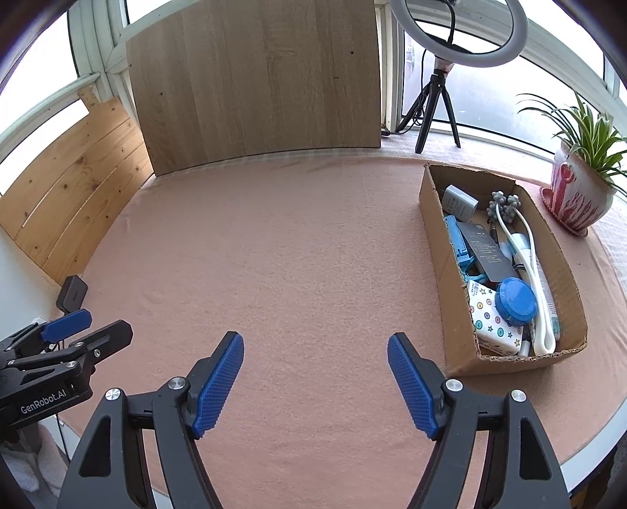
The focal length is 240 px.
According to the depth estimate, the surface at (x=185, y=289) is 26.8 cm from the camera.
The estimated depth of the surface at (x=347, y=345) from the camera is 21.4 cm.
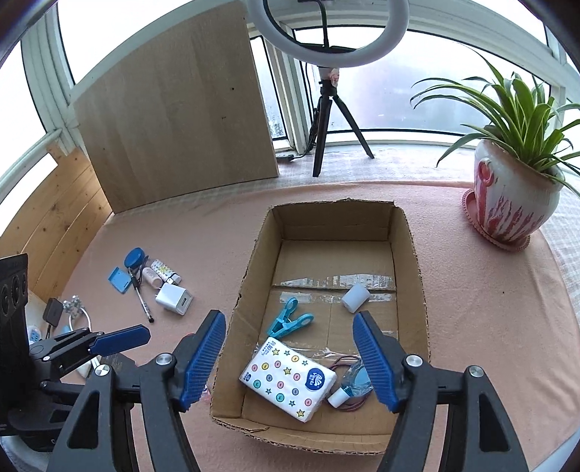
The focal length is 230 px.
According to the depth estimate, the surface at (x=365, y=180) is 41.2 cm from the camera.
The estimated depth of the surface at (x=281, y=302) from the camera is 26.3 cm.
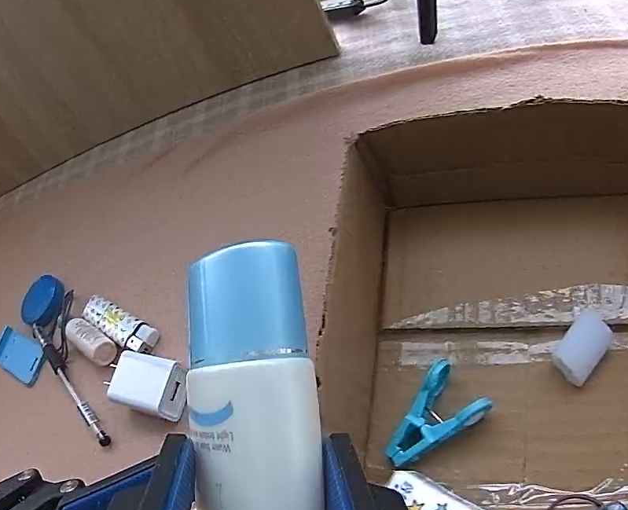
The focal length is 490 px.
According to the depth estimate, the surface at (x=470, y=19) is 37.3 cm from the camera.
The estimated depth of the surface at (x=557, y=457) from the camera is 18.2 cm.
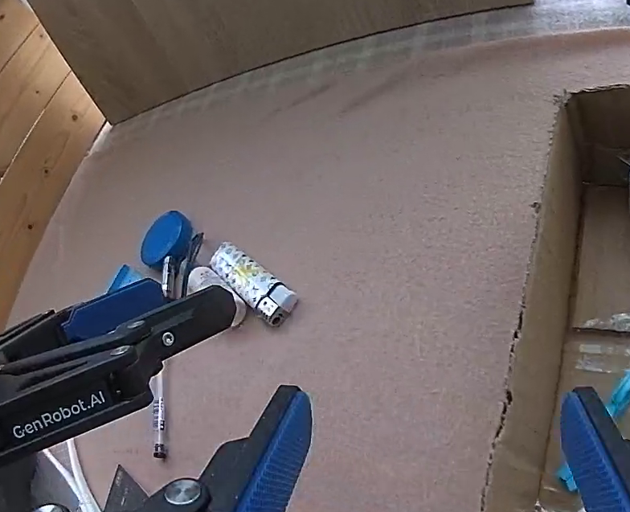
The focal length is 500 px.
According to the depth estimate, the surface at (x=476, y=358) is 21.3 cm from the camera.
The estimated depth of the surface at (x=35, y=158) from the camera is 58.5 cm.
